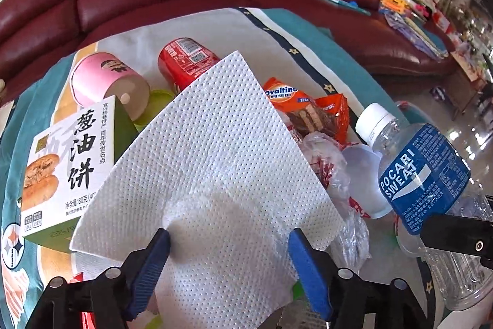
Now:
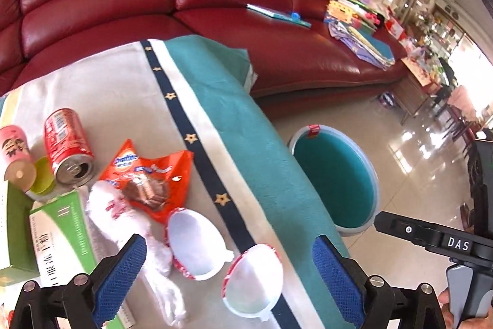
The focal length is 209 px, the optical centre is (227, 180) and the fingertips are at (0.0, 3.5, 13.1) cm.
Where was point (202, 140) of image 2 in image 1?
[338, 91]
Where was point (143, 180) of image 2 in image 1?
[310, 111]
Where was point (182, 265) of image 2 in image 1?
[356, 203]
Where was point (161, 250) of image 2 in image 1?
[345, 182]
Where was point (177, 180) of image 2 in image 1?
[341, 117]
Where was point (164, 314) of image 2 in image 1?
[346, 255]
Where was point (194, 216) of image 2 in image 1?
[367, 151]
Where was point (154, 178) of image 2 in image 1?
[322, 111]
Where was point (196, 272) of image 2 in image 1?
[370, 211]
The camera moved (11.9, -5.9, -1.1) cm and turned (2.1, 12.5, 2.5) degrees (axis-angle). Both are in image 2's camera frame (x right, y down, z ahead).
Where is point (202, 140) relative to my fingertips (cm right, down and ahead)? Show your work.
In image 1: (338, 91)
Lens distortion: too large to triangulate
Depth ~ 26.4 cm
Right of the camera ~ -3.3 cm
Down from the camera ~ -5.2 cm
From the fingertips = (right, down, depth) - fingertips = (-3.3, -5.2, 26.4) - (0.0, 3.5, 13.1) = (-3.3, -8.7, 13.3) cm
Is that point where the fingertips would close? no
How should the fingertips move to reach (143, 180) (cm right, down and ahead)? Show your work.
In image 1: (310, 111)
Lens distortion: too large to triangulate
Depth ~ 19.5 cm
Right of the camera ~ -8.3 cm
Down from the camera ~ 0.0 cm
From the fingertips = (right, down, depth) - fingertips = (-8.3, 0.0, 19.5) - (0.0, 3.5, 13.1) = (-8.3, -3.5, 6.4) cm
Is that point where the fingertips would close? no
